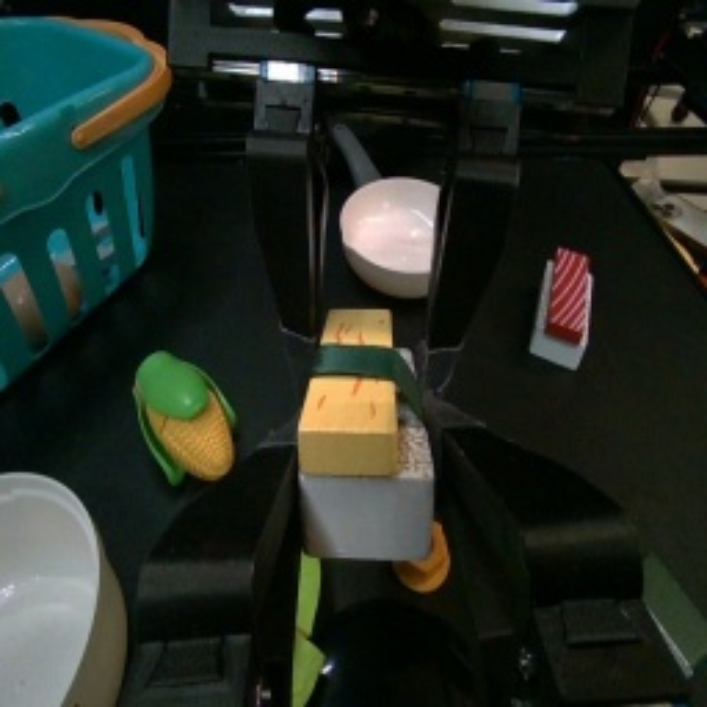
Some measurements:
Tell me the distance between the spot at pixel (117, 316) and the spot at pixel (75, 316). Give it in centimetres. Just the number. 3.0
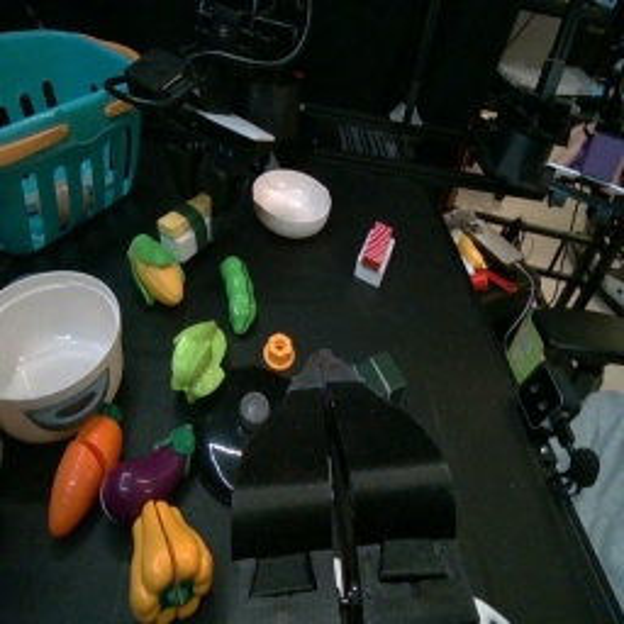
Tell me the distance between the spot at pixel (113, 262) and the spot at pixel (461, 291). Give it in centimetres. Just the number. 45.6
